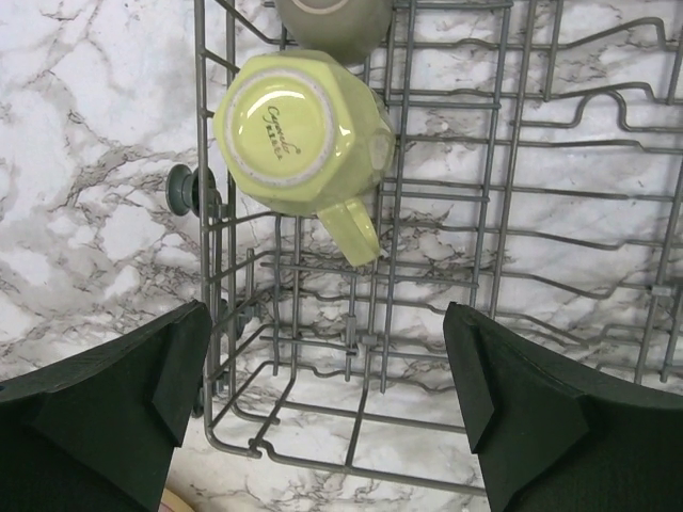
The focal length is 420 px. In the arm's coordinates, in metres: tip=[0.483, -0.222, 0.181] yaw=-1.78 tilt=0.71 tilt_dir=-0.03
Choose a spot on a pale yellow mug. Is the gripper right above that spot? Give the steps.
Pale yellow mug: at (306, 139)
Spot straight below the gripper: (356, 266)
Gap right in the image ≈ -0.014 m
Gap up in the image ≈ 0.065 m
Image right, in the arm's axes = (cos(yaw), sin(yaw)) = (cos(-1.78), sin(-1.78)) = (-0.208, -0.978)
Image up, in the arm's axes = (-sin(yaw), cos(yaw)) = (0.978, -0.208)
Move = gap right · image right + gap up · image up = -0.014 · (-0.208, -0.978) + 0.065 · (0.978, -0.208) = (0.066, 0.000) m
New position = tip + move = (0.483, -0.222) + (0.066, 0.000) = (0.549, -0.222) m
Distance to move = √(0.066² + 0.000²) = 0.066 m
Lined up (within 0.02 m)? 0.066 ≥ 0.02, so no
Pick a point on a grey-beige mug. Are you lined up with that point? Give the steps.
Grey-beige mug: at (347, 29)
Spot straight below the gripper: (356, 266)
Gap right in the image ≈ -0.005 m
Gap up in the image ≈ 0.127 m
Image right, in the arm's axes = (cos(yaw), sin(yaw)) = (cos(-1.78), sin(-1.78)) = (-0.208, -0.978)
Image up, in the arm's axes = (-sin(yaw), cos(yaw)) = (0.978, -0.208)
Move = gap right · image right + gap up · image up = -0.005 · (-0.208, -0.978) + 0.127 · (0.978, -0.208) = (0.125, -0.022) m
New position = tip + move = (0.483, -0.222) + (0.125, -0.022) = (0.608, -0.244) m
Distance to move = √(0.125² + (-0.022)²) = 0.127 m
Lined up (within 0.02 m)? 0.127 ≥ 0.02, so no
